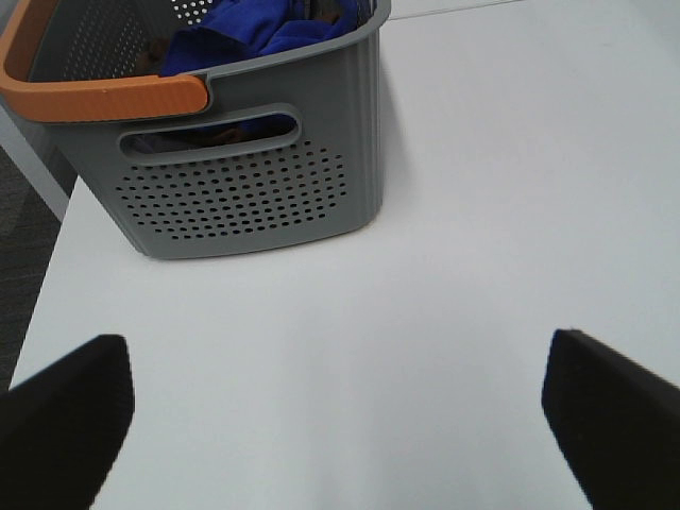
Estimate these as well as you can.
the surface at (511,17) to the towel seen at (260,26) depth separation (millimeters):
145
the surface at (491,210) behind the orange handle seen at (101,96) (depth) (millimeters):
158
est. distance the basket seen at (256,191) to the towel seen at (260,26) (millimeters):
216
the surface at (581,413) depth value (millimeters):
107
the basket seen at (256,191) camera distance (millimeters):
398
